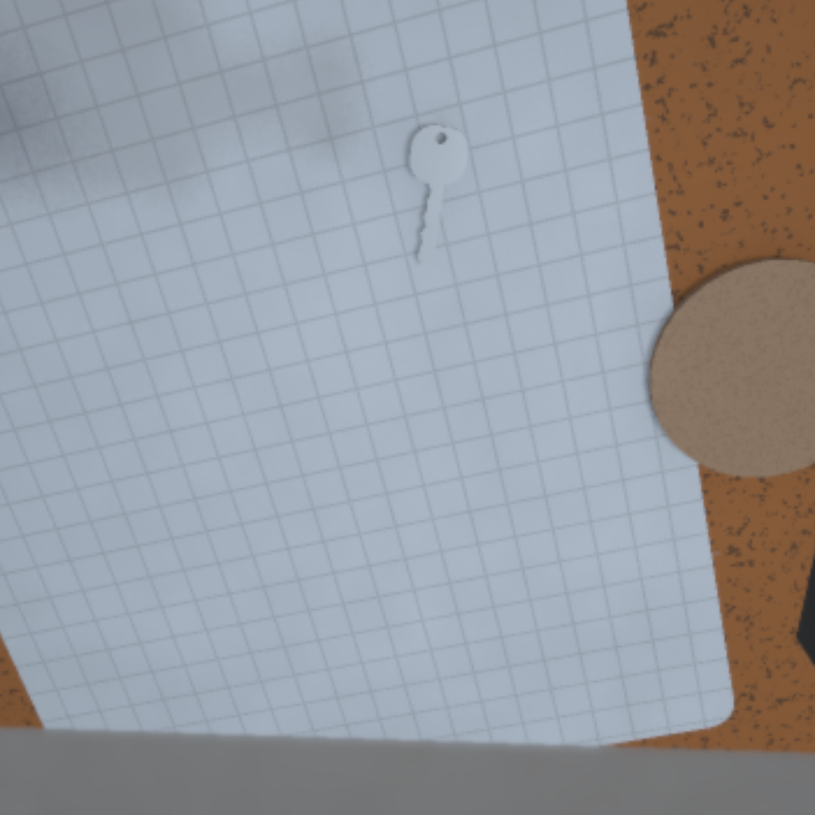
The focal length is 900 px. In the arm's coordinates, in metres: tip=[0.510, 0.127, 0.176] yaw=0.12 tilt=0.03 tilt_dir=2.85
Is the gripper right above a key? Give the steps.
Key: at (437, 172)
Going straight down, the gripper lands at: (415, 199)
Offset right in the picture ≈ 0.007 m
Offset up in the picture ≈ 0.010 m
Picture right, in the arm's axes = (cos(yaw), sin(yaw)) = (cos(0.12), sin(0.12)) = (0.993, 0.120)
Picture up, in the arm's axes = (-sin(yaw), cos(yaw)) = (-0.120, 0.993)
Move = offset right × picture right + offset up × picture up = 0.007 × (0.993, 0.120) + 0.010 × (-0.120, 0.993) = (0.006, 0.011) m
New position = tip + move = (0.510, 0.127) + (0.006, 0.011) = (0.516, 0.138) m
Length of the move = √(0.006² + 0.011²) = 0.013 m
Lined up (within 0.02 m)? 0.013 < 0.02, so yes
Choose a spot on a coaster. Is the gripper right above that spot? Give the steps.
Coaster: at (767, 368)
Going straight down, the gripper lands at: (415, 199)
Offset right in the picture ≈ 0.138 m
Offset up in the picture ≈ -0.060 m
Picture right, in the arm's axes = (cos(yaw), sin(yaw)) = (cos(0.12), sin(0.12)) = (0.993, 0.120)
Picture up, in the arm's axes = (-sin(yaw), cos(yaw)) = (-0.120, 0.993)
Move = offset right × picture right + offset up × picture up = 0.138 × (0.993, 0.120) + (-0.060) × (-0.120, 0.993) = (0.144, -0.043) m
New position = tip + move = (0.510, 0.127) + (0.144, -0.043) = (0.654, 0.084) m
Length of the move = √(0.144² + (-0.043)²) = 0.150 m
Lined up (within 0.02 m)? 0.150 ≥ 0.02, so no
